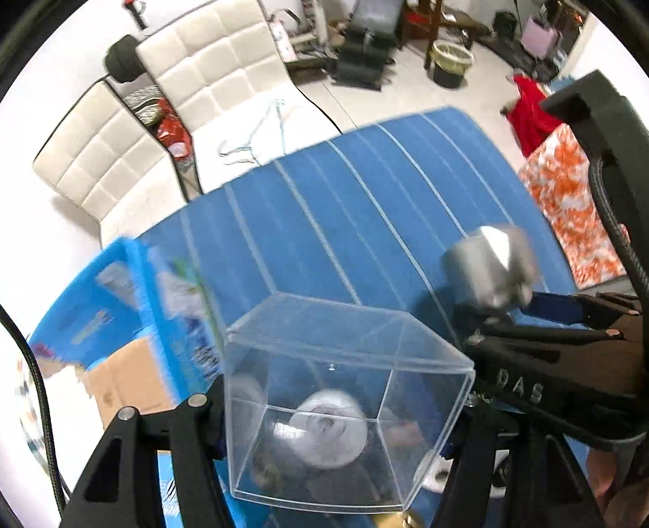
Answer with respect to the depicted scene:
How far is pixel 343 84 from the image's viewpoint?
1.227 m

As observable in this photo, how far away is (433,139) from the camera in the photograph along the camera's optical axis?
10.35 inches

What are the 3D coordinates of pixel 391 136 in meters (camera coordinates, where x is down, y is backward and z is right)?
(-0.148, -0.269, 0.076)

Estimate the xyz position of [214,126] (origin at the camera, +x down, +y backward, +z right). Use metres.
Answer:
(-0.450, -0.703, -0.356)

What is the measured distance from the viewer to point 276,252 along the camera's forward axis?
24.6cm

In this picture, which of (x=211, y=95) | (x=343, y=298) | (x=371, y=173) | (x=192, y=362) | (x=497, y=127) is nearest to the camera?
(x=192, y=362)

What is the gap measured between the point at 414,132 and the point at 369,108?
109.9 centimetres

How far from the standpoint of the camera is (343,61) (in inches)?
42.67

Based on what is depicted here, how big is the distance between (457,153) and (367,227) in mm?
150

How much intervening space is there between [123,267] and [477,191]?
357 millimetres

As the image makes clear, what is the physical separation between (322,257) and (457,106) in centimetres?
143.1

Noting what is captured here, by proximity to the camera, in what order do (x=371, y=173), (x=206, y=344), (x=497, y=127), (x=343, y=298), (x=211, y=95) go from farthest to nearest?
(x=497, y=127)
(x=211, y=95)
(x=371, y=173)
(x=343, y=298)
(x=206, y=344)

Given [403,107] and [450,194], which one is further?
[403,107]

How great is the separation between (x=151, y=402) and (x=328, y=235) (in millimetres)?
270

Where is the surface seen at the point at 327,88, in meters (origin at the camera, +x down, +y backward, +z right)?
(-0.997, -1.232, 0.010)

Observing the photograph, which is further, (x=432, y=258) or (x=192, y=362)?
(x=432, y=258)

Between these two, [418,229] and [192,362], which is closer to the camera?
[192,362]

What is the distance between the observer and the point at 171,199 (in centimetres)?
64.7

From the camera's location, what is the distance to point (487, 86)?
45.01 inches

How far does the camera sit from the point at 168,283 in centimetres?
18.0

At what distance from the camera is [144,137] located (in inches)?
24.09

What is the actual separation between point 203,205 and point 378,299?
0.218 m

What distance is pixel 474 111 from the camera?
3.559ft
